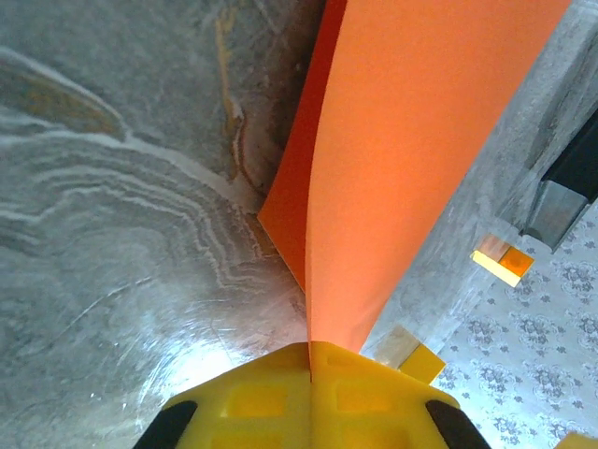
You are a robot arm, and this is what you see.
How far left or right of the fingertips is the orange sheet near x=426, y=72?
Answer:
Estimate: 1.1in right.
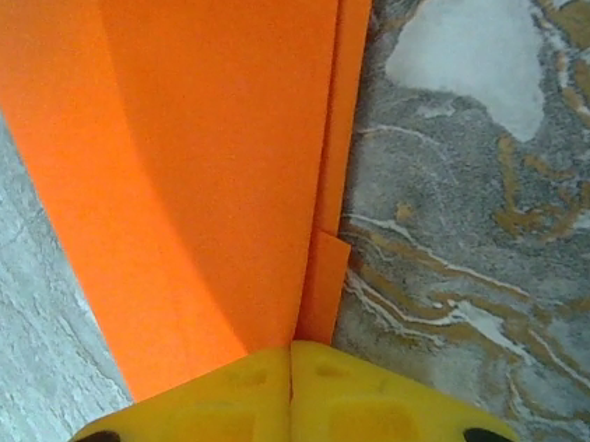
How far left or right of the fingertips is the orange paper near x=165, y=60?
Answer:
Estimate: 0.9in left.
